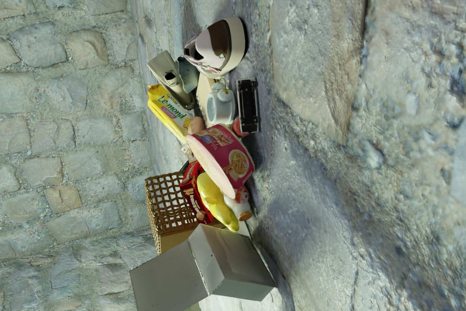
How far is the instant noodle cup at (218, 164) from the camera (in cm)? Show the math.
Edge pixels: (189, 134), (234, 198)
True size: about 17.7 cm
Size in pixels = sqrt((234 - 189)^2 + (198 - 134)^2) = 78 px
Focal length: about 400 px
Distance = focal length * true size / size in pixels = 400 * 17.7 / 78 = 90.8 cm
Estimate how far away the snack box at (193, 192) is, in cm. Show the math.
Edge pixels: (191, 162), (204, 224)
True size: about 18.3 cm
Size in pixels = sqrt((204 - 191)^2 + (224 - 162)^2) = 63 px
Distance = focal length * true size / size in pixels = 400 * 18.3 / 63 = 116.2 cm
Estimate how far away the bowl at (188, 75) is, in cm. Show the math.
Edge pixels: (179, 56), (190, 92)
True size: about 11.1 cm
Size in pixels = sqrt((190 - 179)^2 + (92 - 56)^2) = 38 px
Distance = focal length * true size / size in pixels = 400 * 11.1 / 38 = 116.8 cm
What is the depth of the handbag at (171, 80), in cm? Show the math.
Edge pixels: (155, 56), (193, 107)
True size: about 20.9 cm
Size in pixels = sqrt((193 - 155)^2 + (107 - 56)^2) = 64 px
Distance = focal length * true size / size in pixels = 400 * 20.9 / 64 = 130.6 cm
